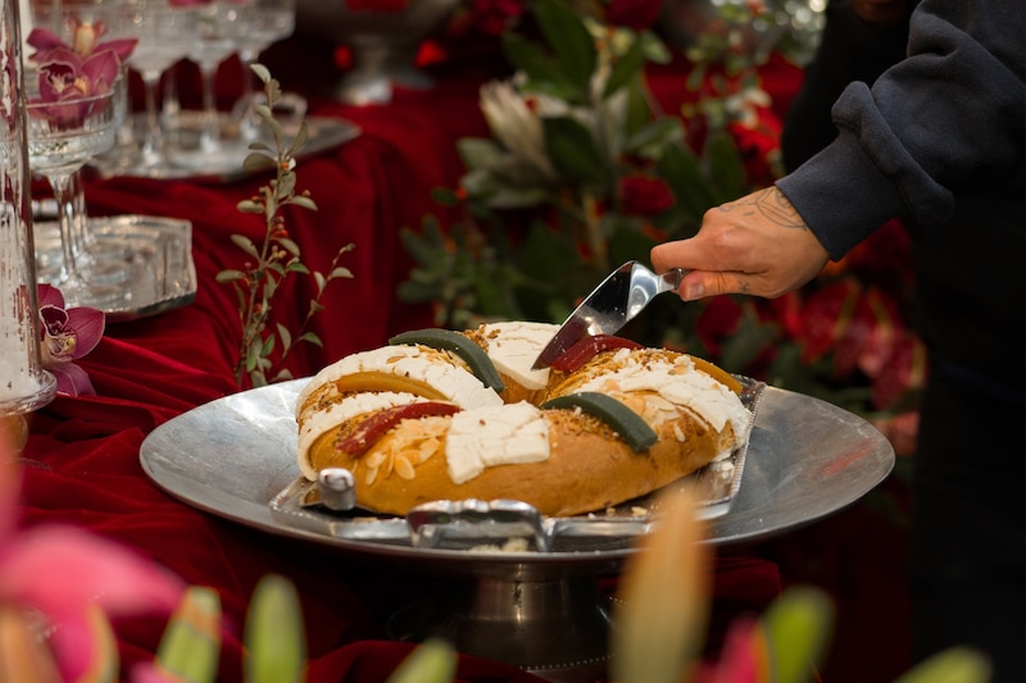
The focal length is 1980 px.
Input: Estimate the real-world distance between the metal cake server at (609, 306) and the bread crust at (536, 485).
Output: The distance from the metal cake server at (609, 306) to the bread crust at (536, 485) is 0.25 m.
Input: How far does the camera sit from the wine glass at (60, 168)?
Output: The wine glass at (60, 168) has a depth from the camera of 1.51 m.
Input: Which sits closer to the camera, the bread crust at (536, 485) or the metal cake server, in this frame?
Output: Of the metal cake server and the bread crust at (536, 485), the one nearer the lens is the bread crust.
